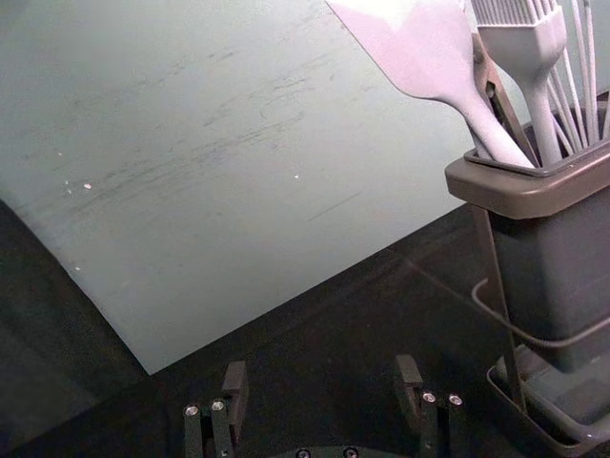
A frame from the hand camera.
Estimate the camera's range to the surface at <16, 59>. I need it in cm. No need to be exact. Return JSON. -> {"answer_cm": 51}
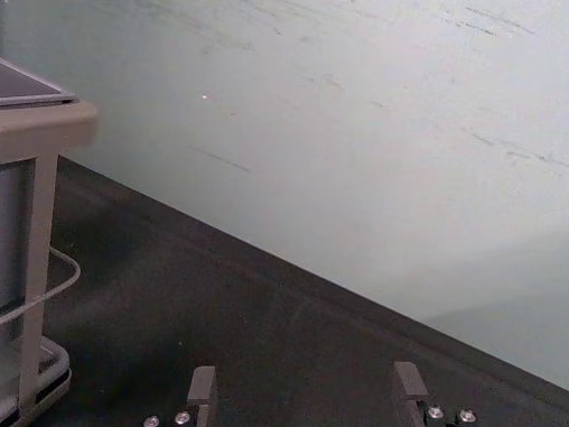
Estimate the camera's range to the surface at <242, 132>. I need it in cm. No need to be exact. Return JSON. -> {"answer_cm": 72}
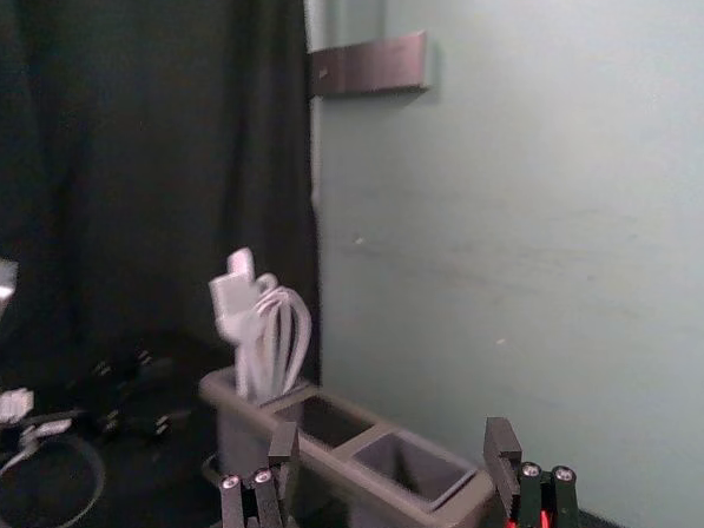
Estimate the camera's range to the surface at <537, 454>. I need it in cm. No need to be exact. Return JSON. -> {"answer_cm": 80}
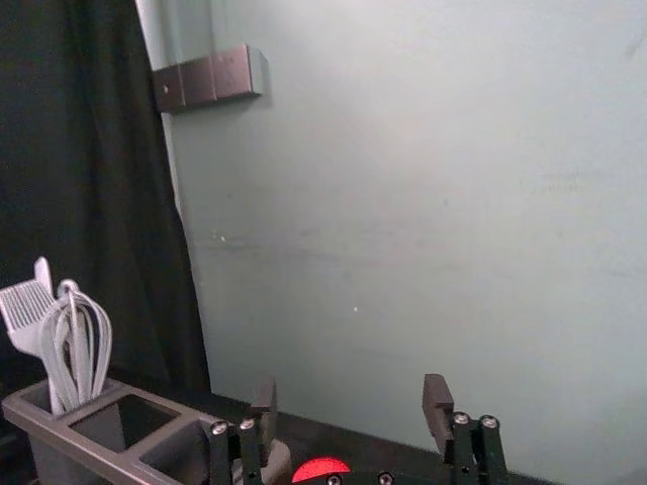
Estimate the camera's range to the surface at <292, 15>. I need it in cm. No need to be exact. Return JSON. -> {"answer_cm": 71}
